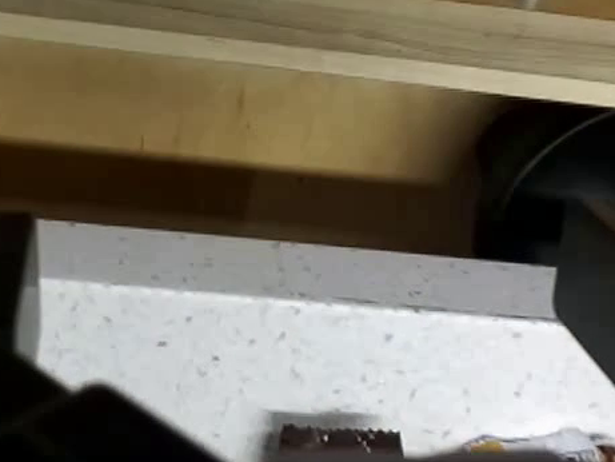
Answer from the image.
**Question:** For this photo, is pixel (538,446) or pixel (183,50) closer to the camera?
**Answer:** pixel (183,50)

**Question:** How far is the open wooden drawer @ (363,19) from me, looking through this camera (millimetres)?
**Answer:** 283

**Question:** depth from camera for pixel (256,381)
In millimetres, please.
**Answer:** 290

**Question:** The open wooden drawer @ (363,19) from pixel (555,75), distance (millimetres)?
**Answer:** 62

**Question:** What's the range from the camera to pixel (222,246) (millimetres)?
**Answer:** 300

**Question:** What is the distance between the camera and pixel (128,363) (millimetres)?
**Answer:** 278

